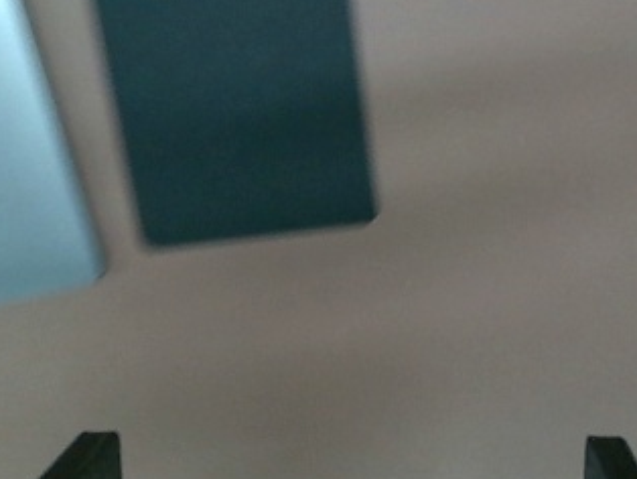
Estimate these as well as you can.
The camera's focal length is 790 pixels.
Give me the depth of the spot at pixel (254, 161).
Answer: 21 in
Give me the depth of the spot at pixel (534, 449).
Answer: 24 in
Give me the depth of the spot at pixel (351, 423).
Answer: 24 in
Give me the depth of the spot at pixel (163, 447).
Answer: 24 in
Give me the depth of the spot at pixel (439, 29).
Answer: 19 in
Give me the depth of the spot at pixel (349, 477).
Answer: 24 in
